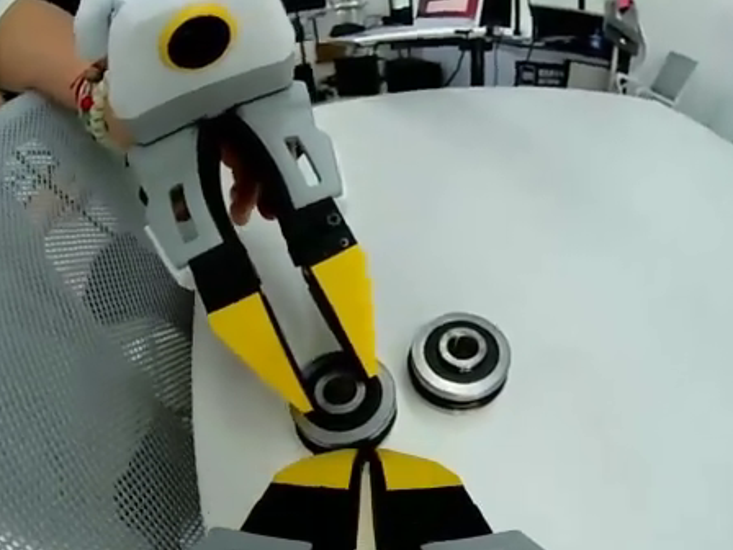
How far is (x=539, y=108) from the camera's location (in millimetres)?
467

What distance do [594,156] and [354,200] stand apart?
296 mm

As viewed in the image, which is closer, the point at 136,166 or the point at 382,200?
the point at 136,166

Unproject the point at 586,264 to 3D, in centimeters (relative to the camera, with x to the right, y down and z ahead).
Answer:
(14.5, -0.7, 19.5)

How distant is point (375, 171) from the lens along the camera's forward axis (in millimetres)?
308

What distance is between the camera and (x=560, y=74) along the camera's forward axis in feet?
5.266

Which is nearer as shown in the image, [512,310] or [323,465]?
[323,465]

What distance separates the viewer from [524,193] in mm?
263

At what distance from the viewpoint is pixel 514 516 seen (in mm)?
99

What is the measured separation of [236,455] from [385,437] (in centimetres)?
6.5

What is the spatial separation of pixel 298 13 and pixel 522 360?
3.635m

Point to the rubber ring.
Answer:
(318, 426)

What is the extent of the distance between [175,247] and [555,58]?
2.251 meters

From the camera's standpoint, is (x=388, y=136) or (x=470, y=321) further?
(x=388, y=136)

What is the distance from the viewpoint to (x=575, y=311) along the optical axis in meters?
0.168

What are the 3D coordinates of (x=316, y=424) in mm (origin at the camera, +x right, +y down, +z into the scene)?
(-19, 57, 122)

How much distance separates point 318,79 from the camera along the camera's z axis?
125.13 inches

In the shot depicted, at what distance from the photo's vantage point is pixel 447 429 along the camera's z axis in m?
0.131
